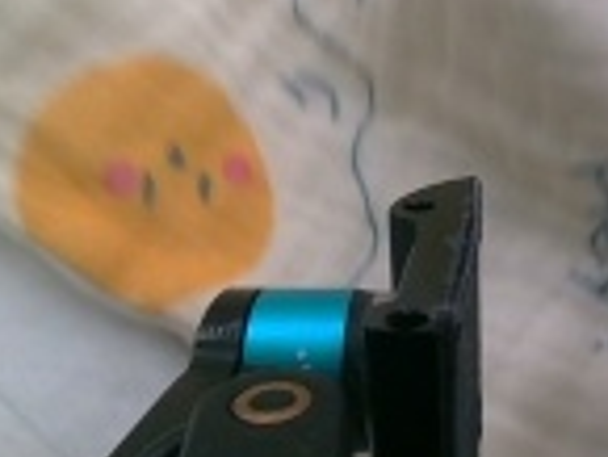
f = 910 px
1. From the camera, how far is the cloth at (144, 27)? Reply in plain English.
Estimated at 14.0 centimetres.
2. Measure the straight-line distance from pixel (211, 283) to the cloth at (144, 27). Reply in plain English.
Estimated: 4.4 centimetres.
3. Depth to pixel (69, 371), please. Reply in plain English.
The depth is 13.1 centimetres.
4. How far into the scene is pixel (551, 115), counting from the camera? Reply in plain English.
Looks like 12.1 centimetres.
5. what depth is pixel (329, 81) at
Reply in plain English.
Pixel (329, 81) sits about 13.7 centimetres away.
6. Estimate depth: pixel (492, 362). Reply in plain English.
Looks like 11.1 centimetres.
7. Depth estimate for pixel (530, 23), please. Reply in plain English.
About 12.0 centimetres from the camera.
